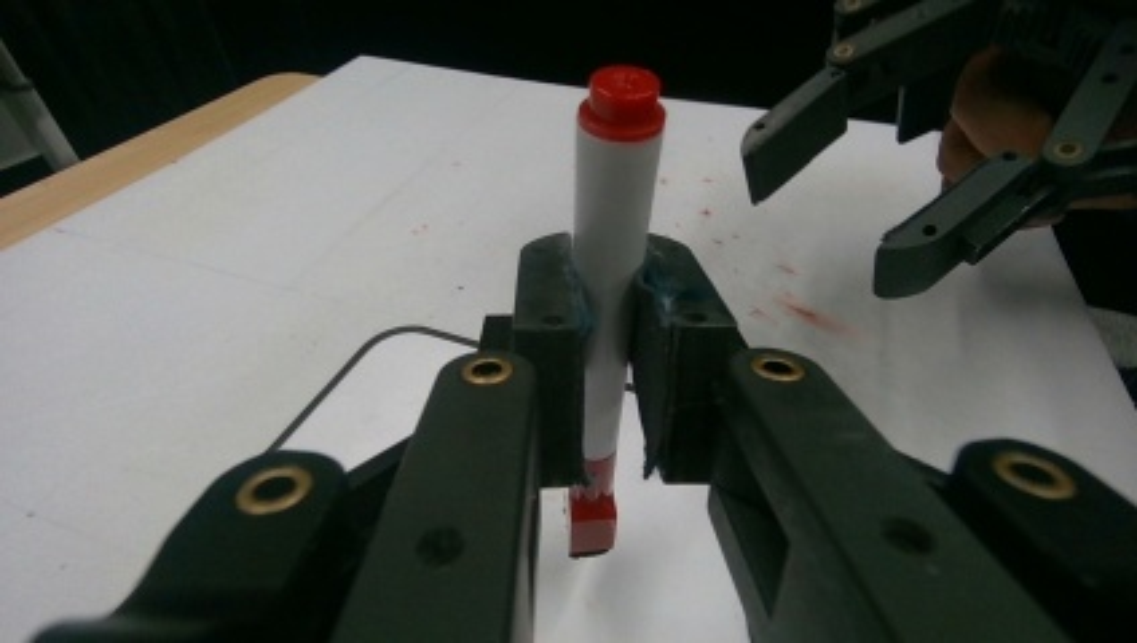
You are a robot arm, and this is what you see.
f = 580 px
### Teleop here, how wide is the red end cap at (620, 113) so I can set the jaws? [inches]
0.4 inches

